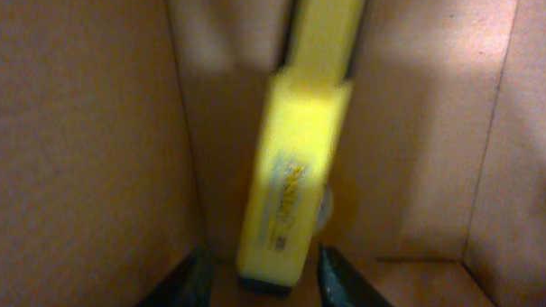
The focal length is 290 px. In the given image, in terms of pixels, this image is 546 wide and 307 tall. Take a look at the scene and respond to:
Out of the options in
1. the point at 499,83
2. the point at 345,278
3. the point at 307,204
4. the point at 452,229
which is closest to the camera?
the point at 345,278

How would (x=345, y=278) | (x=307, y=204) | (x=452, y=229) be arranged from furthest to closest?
1. (x=452, y=229)
2. (x=307, y=204)
3. (x=345, y=278)

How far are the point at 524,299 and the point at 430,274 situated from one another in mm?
38

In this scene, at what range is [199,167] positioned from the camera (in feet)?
0.455

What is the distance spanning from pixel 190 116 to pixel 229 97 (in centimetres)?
2.0

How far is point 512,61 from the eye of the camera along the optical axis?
0.367 feet

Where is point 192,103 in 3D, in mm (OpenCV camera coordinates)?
(-35, -22, 128)

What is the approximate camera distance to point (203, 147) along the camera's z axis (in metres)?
0.135

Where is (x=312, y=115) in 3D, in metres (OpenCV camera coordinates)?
(0.012, -0.011, 0.087)

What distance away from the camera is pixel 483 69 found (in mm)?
118

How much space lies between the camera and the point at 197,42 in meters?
0.118

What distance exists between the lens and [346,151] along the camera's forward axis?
0.133 metres

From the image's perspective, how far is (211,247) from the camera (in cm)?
15.5

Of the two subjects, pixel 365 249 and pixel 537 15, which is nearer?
pixel 537 15

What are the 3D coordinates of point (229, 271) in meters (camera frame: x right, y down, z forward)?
(-0.023, 0.062, 0.153)

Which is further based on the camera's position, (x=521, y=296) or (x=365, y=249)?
(x=365, y=249)

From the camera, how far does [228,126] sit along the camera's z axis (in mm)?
131

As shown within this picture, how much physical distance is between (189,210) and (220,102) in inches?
1.99

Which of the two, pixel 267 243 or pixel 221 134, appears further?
pixel 221 134

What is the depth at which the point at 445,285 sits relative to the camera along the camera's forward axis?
138 millimetres

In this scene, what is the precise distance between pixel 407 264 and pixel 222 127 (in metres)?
0.117

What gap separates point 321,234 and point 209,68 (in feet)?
0.316
